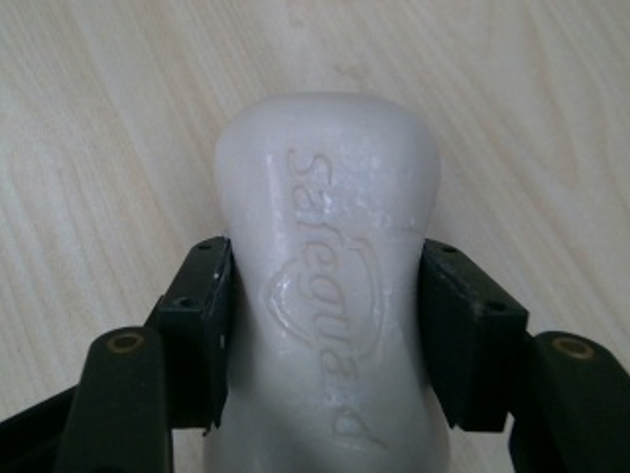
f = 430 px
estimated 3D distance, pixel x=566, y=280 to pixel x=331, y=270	11.8 cm
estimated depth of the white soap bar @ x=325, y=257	7.0 cm
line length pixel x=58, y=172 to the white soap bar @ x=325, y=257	10.9 cm
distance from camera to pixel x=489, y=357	6.8 cm
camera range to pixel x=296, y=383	6.8 cm
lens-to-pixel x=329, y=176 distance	7.2 cm
